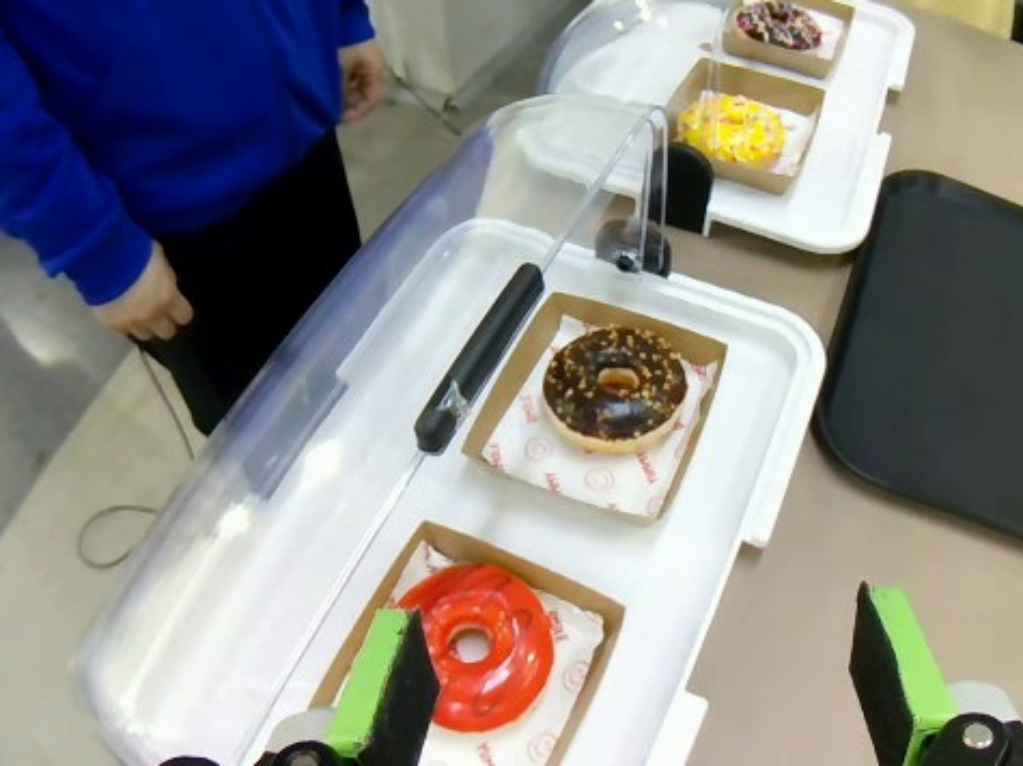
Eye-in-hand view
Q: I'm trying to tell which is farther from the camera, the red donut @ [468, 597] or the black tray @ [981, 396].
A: My answer is the black tray.
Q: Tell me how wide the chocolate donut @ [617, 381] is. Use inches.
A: That'd be about 3.6 inches.
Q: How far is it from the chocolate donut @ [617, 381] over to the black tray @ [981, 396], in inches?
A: My estimate is 10.9 inches.
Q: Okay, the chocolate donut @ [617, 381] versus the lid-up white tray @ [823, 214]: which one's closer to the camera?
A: The chocolate donut sits closer.
